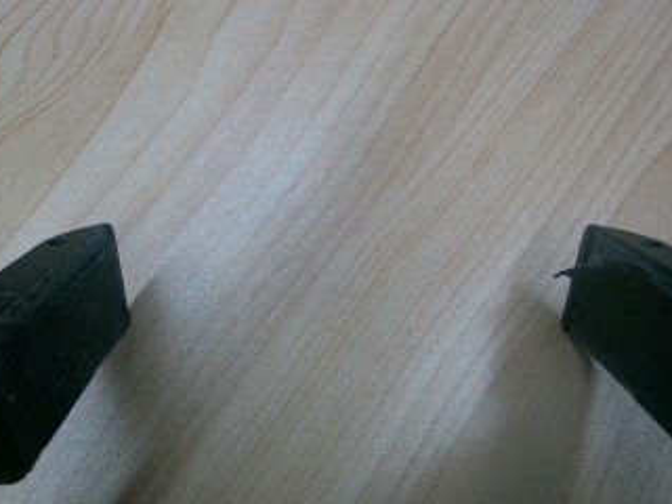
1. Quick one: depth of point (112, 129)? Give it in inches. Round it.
4 inches
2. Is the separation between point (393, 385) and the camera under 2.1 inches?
nope
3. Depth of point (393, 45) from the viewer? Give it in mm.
127 millimetres
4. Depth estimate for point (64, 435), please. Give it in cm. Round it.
9 centimetres
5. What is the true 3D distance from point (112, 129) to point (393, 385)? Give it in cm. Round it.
9 centimetres
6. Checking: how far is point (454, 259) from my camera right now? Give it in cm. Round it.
10 centimetres
